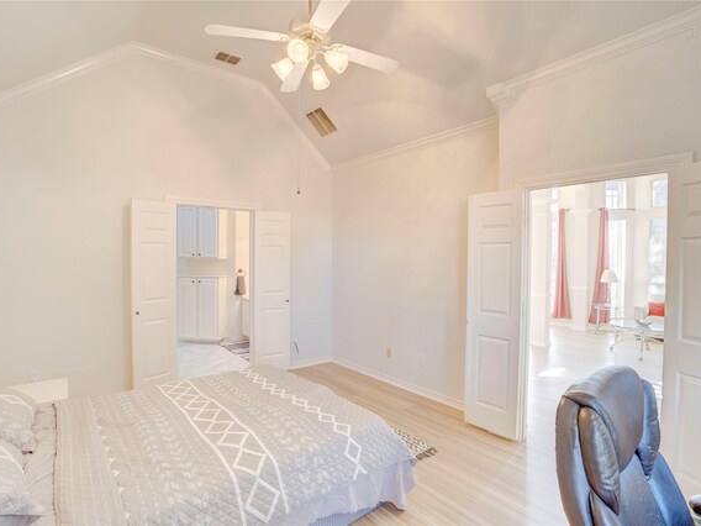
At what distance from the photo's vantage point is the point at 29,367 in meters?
3.39

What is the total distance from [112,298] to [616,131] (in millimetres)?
4506

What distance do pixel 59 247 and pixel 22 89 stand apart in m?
1.37

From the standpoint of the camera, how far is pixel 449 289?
12.6 ft

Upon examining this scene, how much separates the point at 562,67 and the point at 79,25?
3.62 metres

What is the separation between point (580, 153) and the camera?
2.64 meters

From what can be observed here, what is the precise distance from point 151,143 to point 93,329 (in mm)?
1947

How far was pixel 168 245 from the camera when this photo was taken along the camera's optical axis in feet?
12.9

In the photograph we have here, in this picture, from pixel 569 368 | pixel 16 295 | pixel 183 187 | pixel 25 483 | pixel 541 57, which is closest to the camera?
pixel 25 483

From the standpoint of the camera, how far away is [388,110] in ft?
12.8

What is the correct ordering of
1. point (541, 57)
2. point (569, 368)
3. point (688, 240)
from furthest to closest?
point (569, 368) > point (541, 57) > point (688, 240)

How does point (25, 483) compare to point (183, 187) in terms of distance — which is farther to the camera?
point (183, 187)

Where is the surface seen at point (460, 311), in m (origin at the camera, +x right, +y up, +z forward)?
(1.11, -0.49, 3.74)

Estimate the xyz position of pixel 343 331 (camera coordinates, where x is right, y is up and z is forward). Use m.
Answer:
(-0.09, -0.95, 5.22)

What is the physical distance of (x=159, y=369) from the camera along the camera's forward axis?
12.8 feet

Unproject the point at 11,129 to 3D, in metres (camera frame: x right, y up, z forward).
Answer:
(-2.90, 1.15, 3.27)

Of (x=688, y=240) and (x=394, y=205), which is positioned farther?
(x=394, y=205)

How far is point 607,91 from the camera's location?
2.50 m

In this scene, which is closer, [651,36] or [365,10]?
[651,36]

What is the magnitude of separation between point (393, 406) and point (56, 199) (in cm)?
373

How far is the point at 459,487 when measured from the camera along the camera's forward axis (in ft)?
8.03

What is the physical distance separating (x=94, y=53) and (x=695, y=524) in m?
5.00

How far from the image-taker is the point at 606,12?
2329mm
